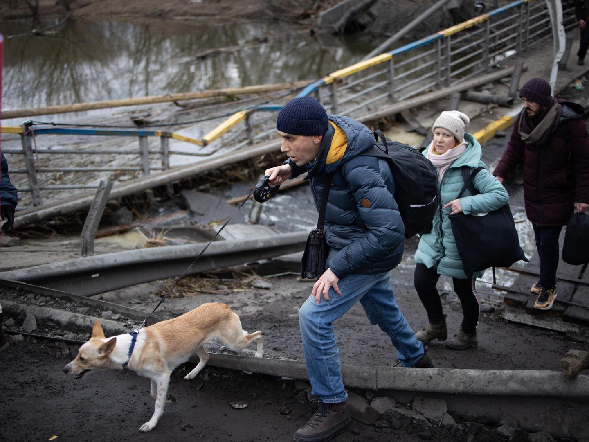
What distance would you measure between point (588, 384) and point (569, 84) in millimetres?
8767

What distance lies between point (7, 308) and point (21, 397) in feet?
3.35

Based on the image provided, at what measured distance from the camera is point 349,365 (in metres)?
3.50

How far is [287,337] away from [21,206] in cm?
556

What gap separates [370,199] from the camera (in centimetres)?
293

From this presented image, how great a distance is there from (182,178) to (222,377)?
4965 mm

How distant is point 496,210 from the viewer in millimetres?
3987

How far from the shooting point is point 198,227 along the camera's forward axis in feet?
23.6

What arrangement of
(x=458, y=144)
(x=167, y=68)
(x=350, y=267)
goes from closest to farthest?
(x=350, y=267) → (x=458, y=144) → (x=167, y=68)

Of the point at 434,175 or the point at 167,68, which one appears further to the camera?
the point at 167,68

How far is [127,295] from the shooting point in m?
5.50

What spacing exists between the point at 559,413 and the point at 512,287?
108 inches

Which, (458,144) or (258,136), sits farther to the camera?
(258,136)

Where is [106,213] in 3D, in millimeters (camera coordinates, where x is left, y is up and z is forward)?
(2712, 103, 7803)

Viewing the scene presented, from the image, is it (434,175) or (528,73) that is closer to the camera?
(434,175)

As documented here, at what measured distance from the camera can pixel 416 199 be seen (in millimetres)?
3182

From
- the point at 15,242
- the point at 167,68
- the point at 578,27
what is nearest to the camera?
the point at 15,242

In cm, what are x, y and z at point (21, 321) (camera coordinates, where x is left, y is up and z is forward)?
(217, -80, 431)

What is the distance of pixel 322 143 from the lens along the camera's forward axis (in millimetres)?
2997

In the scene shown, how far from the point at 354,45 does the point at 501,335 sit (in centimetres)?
1907

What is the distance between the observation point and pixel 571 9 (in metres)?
13.5

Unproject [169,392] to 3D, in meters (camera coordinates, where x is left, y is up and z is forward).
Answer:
(0.87, -1.19, 3.74)

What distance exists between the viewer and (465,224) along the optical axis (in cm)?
395
